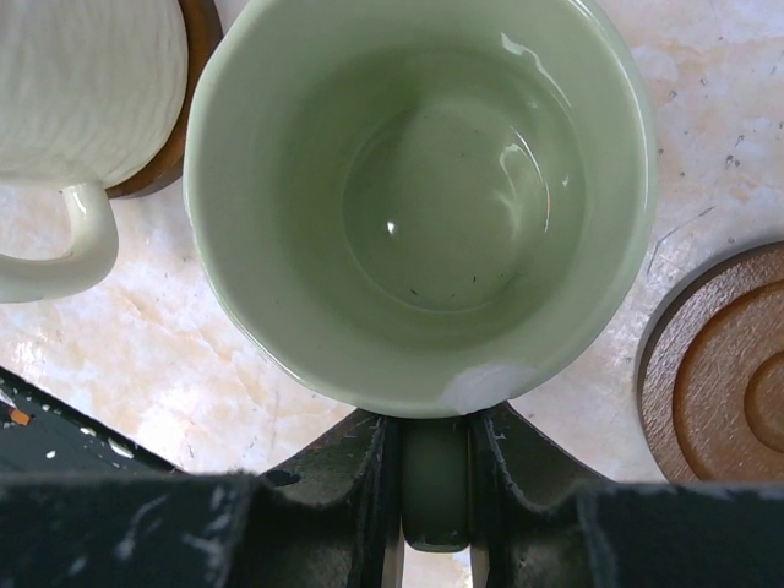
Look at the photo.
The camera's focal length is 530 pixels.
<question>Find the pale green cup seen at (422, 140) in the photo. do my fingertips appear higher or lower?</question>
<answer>lower</answer>
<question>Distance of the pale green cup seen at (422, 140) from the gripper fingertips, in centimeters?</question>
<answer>roughly 6.2 centimeters</answer>
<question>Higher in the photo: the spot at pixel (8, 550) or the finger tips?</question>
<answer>the finger tips</answer>
